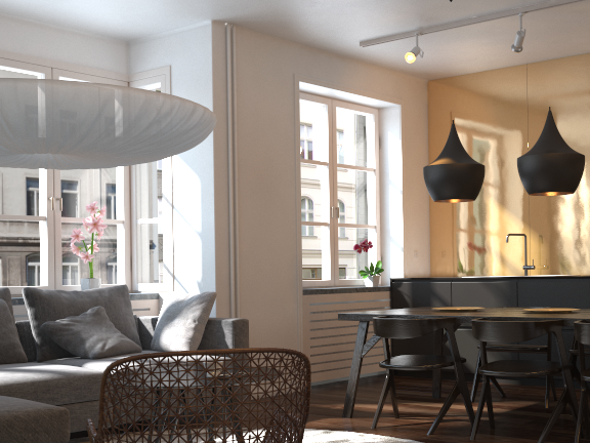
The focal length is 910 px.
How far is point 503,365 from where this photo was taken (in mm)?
5091

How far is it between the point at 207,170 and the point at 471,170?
6.44ft

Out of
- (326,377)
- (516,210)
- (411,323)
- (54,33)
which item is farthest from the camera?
(516,210)

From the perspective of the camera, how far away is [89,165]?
417 centimetres

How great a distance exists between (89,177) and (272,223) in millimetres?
49342

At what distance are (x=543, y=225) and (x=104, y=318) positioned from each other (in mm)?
4000

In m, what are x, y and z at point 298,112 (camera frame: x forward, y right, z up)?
(7.34, 0.03, 0.87)

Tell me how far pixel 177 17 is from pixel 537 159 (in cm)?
281

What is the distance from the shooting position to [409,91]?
8574 millimetres

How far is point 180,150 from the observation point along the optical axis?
13.3 ft

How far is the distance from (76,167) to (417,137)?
4.94 meters

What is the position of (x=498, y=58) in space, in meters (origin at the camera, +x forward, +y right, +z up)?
(7.93, 1.78, 1.42)

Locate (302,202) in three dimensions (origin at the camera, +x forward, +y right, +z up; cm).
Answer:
(5277, 46, 109)

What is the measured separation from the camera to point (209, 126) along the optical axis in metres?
3.94

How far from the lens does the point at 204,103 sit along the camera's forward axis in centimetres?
671

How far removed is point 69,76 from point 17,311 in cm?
185

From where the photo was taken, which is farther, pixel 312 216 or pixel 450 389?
pixel 312 216

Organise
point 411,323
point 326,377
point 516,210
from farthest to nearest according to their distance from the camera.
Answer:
point 516,210 > point 326,377 > point 411,323

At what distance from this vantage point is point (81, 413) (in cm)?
498

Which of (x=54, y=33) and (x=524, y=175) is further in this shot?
(x=54, y=33)

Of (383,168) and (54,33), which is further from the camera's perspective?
(383,168)

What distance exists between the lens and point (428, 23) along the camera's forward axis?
6.78 metres

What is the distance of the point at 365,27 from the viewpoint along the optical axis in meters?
6.89
